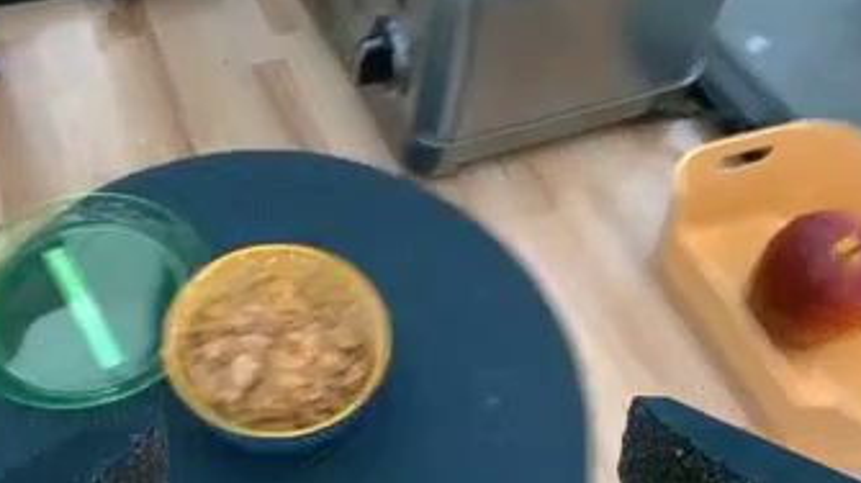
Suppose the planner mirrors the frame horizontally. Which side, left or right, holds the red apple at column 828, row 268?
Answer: Left.
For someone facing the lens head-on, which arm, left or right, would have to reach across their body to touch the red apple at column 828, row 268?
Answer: Right.
